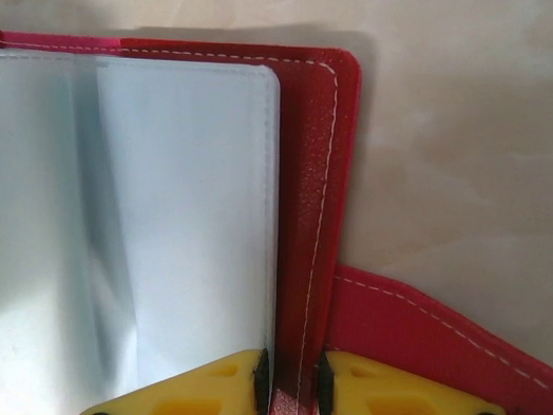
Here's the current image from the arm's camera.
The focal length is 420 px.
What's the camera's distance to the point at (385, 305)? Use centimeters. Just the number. 8.0
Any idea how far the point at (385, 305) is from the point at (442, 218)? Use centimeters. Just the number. 2.0
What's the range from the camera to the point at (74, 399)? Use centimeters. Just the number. 12.2
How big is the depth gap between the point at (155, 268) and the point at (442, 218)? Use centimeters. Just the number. 2.3
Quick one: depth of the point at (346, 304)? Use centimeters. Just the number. 8.3
